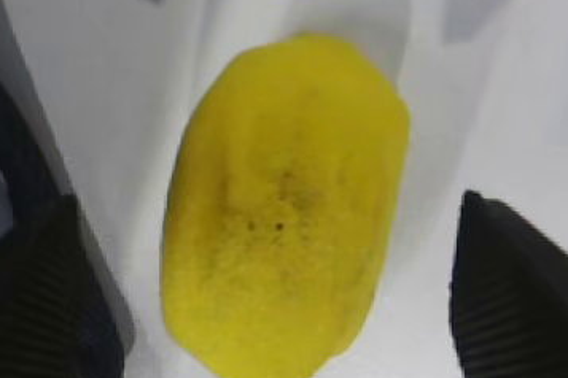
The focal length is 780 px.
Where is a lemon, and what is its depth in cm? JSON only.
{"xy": [284, 197], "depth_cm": 13.0}
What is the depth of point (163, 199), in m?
0.182
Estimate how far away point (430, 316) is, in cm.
17.7
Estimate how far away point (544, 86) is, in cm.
16.1
